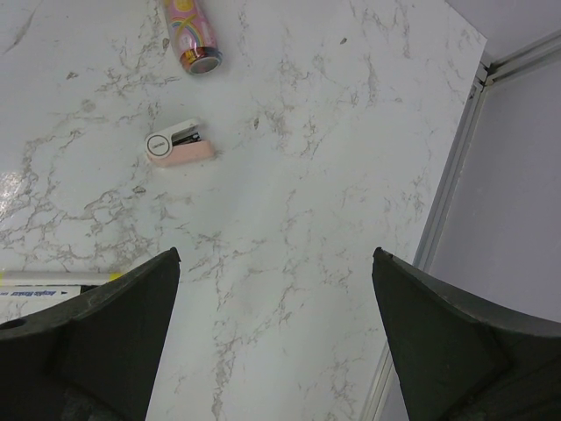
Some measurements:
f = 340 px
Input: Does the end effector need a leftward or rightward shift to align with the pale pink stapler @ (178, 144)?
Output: Left.
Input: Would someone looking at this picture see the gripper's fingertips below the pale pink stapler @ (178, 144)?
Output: Yes.
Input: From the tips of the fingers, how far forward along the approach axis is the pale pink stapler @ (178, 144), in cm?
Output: 19.7 cm.
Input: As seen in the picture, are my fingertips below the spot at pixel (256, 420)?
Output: No.
